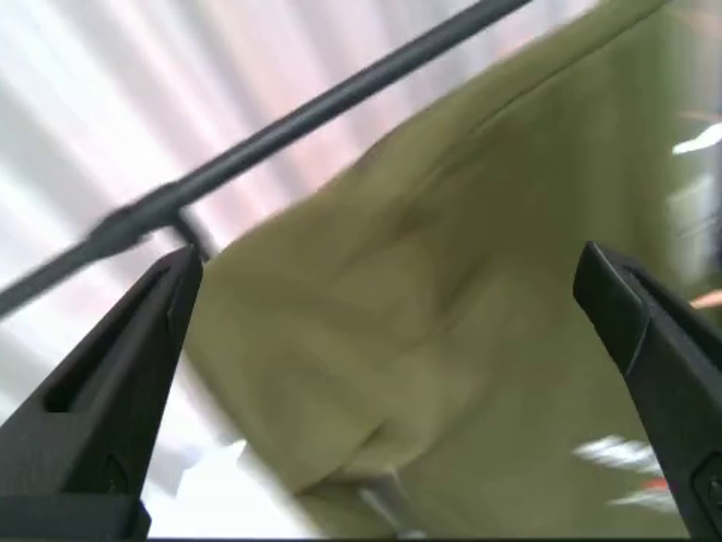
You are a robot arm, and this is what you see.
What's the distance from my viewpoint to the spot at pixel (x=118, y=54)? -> 88.4 cm.
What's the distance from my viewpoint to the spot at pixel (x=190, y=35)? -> 91.4 cm.
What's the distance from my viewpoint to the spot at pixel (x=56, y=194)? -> 95.5 cm.
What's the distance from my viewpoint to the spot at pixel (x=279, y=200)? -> 116.7 cm.
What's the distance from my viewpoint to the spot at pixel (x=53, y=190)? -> 95.0 cm.
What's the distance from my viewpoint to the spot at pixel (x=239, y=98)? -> 101.9 cm.
